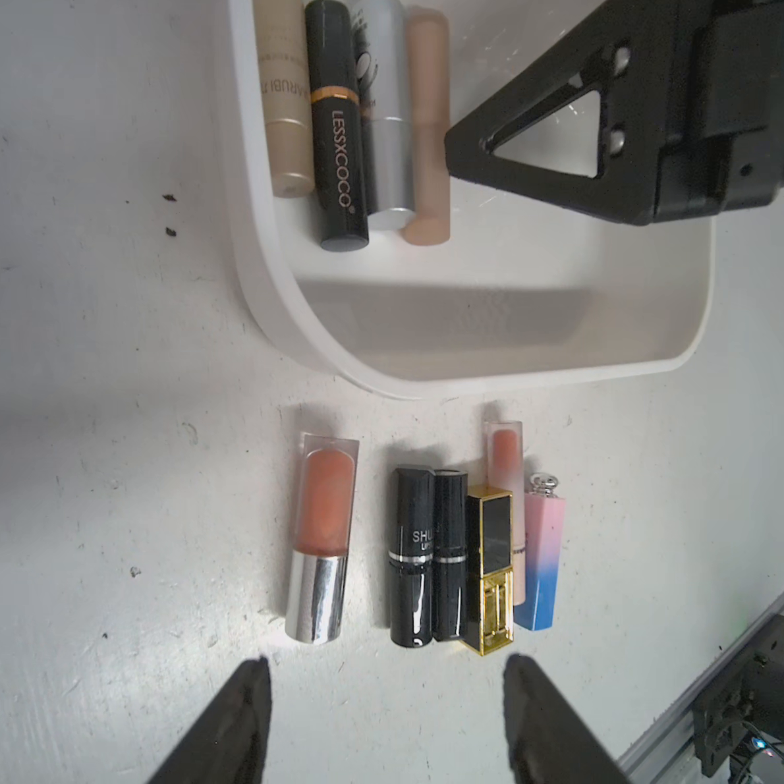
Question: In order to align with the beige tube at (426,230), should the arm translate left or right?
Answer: Confirmed: right.

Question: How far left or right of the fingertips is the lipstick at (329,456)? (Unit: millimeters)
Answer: For the lipstick at (329,456): 15 mm left.

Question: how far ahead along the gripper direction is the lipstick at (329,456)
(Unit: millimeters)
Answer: 93 mm.

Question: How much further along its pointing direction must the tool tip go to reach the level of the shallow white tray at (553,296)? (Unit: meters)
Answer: Around 0.213 m forward.

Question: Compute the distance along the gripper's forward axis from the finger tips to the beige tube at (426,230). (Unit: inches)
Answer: About 6.1 in along the axis.

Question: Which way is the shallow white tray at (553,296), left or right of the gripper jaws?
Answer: Looks like right.

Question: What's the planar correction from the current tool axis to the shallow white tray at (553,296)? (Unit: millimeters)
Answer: The gripper should go 115 mm right and 28 mm up.

